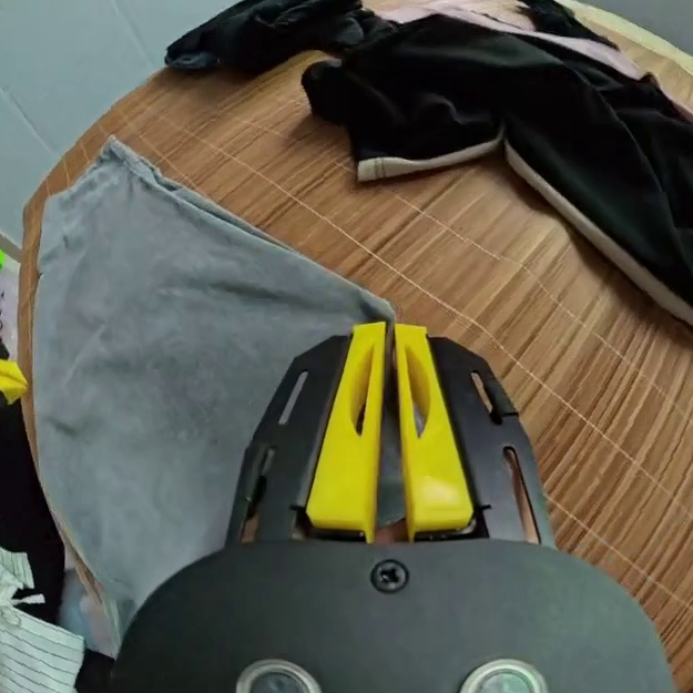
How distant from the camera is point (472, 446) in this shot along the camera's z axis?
70mm

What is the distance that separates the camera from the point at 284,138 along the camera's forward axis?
13.43 inches

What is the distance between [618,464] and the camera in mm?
158

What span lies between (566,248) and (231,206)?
341 millimetres

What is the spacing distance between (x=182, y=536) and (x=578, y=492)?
302mm

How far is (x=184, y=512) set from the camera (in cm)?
21.4

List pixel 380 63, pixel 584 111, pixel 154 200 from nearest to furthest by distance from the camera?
pixel 584 111 < pixel 380 63 < pixel 154 200

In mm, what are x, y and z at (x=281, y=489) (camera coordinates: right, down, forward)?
(-16, 33, 67)

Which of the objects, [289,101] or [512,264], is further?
[289,101]

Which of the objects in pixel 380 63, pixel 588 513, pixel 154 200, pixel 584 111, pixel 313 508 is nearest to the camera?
pixel 313 508

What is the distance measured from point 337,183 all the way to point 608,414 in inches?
12.66

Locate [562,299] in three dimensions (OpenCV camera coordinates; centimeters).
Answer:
(17.0, -3.7, 20.4)

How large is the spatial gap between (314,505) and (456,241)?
0.785 feet

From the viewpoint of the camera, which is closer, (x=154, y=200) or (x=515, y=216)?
(x=515, y=216)

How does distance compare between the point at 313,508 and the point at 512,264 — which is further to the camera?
the point at 512,264

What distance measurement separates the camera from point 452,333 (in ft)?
0.715

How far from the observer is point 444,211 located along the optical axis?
254 mm

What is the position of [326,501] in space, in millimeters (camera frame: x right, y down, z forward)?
(-5, 34, 64)

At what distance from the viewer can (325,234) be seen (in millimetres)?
274

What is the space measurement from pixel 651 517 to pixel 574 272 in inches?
8.36

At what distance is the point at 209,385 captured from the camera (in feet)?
0.786

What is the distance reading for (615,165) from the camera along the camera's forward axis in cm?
18.8

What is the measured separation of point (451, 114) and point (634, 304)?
24.6 cm
